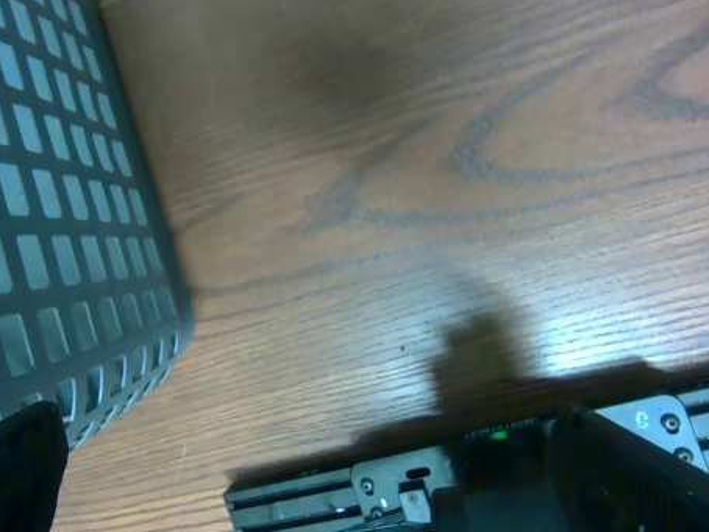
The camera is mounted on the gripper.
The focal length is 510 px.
the move, not forward, that aims the claw at the black rail @ column 291, row 503? A rough figure will do. Answer in a sentence.
In the wrist camera view, aligning the jaws with the black rail @ column 291, row 503 takes a move of 7 mm left and 247 mm down.
how much further forward from the gripper tips to the black rail @ column 291, row 503
A rough figure will do. Answer in a sentence.
The approach depth from the fingertips to the black rail @ column 291, row 503 is about 173 mm.
